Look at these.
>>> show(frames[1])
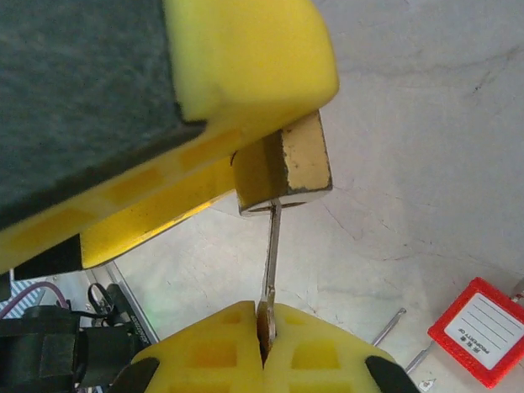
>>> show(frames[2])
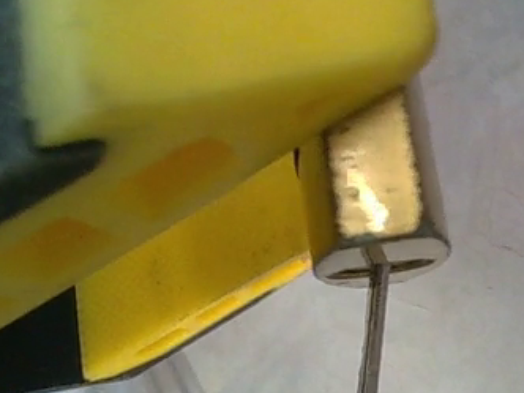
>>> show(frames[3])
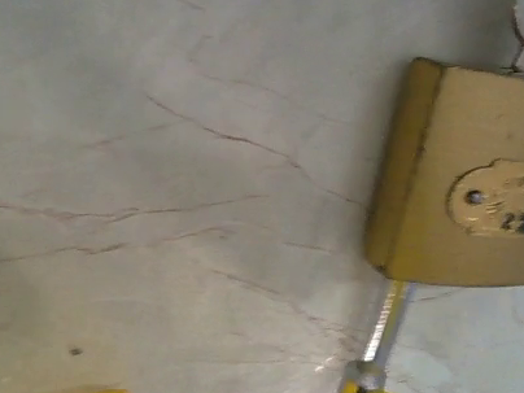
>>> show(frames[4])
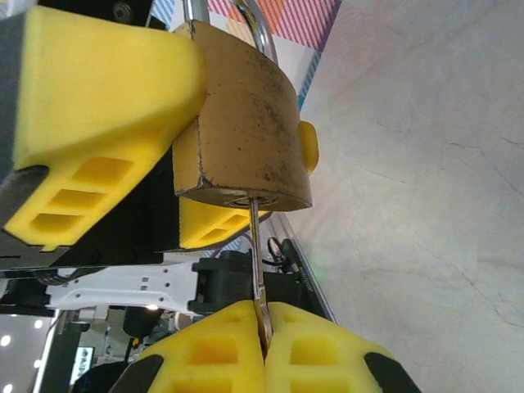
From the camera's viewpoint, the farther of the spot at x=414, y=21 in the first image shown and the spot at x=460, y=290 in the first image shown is the spot at x=414, y=21 in the first image shown.
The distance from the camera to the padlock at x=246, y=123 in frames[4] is 0.074 m.
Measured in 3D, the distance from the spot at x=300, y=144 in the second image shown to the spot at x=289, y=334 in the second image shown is 0.382 m.
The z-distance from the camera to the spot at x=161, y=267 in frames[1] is 0.407 m.
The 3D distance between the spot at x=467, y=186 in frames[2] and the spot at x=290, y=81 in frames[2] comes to 0.308 m.
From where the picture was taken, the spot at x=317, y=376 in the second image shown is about 0.389 m away.
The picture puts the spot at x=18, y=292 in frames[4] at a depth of 0.394 m.
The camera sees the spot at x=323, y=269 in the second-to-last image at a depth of 0.103 m.
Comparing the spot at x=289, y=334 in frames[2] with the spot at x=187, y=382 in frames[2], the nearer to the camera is the spot at x=289, y=334 in frames[2].
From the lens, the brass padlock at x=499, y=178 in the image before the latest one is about 0.092 m away.
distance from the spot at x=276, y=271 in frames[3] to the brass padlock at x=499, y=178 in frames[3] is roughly 0.043 m
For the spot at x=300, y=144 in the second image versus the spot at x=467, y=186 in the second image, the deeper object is the spot at x=467, y=186 in the second image.
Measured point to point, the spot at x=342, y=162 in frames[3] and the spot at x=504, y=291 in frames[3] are 0.067 m apart.
